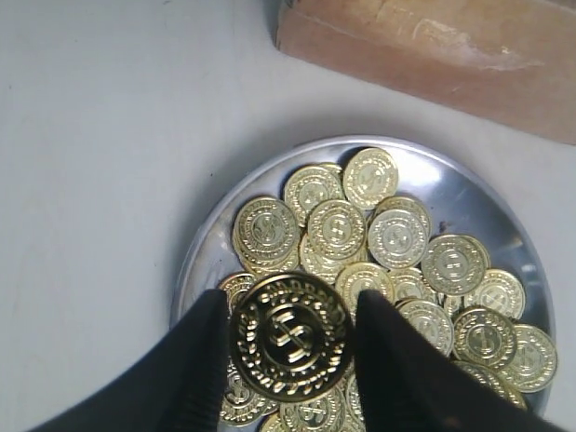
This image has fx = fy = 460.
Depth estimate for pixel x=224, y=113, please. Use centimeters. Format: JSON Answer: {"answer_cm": 26}
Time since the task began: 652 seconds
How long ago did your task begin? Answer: 652 seconds
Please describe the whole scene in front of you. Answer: A round, shiny metal dish full of gold-coloured coins sits on a pale surface. Two dark gripper fingers at the bottom hold one coin above it. A brownish, box-like object is partly visible at the top right.
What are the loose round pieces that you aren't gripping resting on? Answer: a round silver metal plate
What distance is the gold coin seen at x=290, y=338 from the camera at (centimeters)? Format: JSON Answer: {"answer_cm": 12}
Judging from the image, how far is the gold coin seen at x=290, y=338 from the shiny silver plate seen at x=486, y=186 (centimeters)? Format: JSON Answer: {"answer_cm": 19}
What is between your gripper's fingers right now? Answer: a gold coin with a dollar sign
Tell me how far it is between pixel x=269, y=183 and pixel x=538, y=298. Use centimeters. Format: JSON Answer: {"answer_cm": 16}
